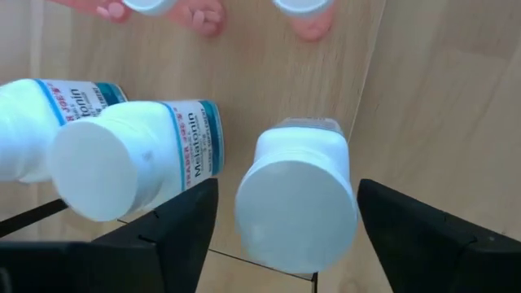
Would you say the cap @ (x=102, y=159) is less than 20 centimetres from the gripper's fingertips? Yes.
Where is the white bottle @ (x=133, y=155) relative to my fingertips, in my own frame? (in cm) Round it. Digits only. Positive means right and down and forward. (-6, -2, 0)
